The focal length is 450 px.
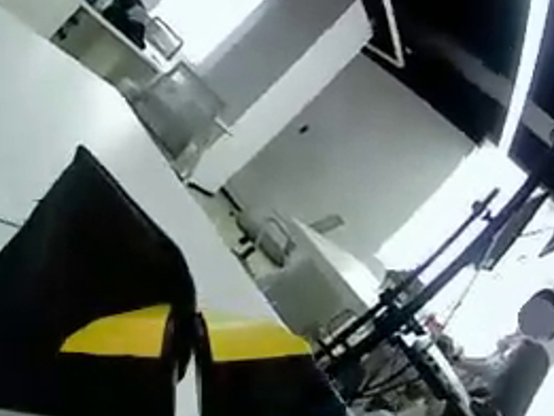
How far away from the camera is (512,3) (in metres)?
2.712

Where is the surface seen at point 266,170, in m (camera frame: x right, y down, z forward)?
(-0.119, -0.417, 5.036)

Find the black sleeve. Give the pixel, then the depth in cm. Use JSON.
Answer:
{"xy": [85, 238], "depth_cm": 13.3}

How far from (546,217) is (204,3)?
15.377 feet

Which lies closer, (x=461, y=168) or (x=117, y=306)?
(x=117, y=306)

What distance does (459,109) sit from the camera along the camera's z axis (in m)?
4.630

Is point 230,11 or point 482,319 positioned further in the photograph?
point 230,11

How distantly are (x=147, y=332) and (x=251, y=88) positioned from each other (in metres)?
4.169

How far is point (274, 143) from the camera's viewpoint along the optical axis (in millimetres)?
5071

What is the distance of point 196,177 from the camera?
14.072 ft

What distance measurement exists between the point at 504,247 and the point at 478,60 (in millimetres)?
2837

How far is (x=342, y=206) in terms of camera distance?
15.636 feet

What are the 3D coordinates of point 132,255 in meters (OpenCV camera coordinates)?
(-0.043, 0.015, 0.131)

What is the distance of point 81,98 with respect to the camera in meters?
0.712

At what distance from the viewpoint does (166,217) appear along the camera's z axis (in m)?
0.639

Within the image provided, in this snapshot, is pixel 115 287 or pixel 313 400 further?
pixel 115 287

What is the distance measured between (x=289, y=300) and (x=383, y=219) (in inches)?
100.59

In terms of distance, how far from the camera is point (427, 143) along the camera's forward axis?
4708 millimetres
